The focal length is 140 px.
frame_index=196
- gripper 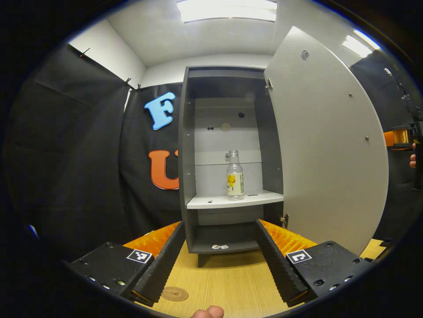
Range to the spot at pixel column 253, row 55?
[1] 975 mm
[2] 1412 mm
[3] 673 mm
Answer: [2] 1412 mm
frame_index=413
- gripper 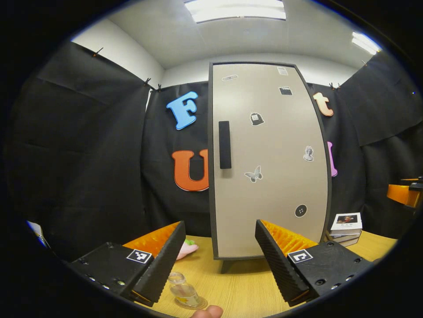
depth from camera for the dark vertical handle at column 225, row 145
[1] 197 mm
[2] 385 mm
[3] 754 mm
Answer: [2] 385 mm
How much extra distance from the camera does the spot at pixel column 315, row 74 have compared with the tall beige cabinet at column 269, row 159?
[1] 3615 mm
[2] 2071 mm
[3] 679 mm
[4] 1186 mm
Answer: [3] 679 mm
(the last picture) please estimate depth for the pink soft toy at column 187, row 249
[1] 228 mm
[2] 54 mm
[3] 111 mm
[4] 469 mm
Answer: [4] 469 mm
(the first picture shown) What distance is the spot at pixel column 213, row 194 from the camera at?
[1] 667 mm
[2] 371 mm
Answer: [1] 667 mm
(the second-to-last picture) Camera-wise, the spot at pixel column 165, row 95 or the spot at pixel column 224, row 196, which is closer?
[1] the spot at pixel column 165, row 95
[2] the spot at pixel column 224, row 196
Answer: [2] the spot at pixel column 224, row 196
